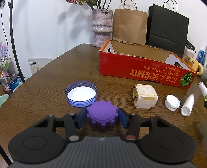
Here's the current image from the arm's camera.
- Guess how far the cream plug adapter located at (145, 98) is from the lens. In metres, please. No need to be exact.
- 0.16 metres or so.
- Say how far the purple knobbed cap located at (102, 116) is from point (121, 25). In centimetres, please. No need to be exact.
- Roughly 56 centimetres.
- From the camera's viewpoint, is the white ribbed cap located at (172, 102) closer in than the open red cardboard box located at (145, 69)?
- Yes
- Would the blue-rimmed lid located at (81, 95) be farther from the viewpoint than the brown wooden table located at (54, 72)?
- No
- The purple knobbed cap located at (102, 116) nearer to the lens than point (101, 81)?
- Yes
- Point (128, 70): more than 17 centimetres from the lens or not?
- Yes
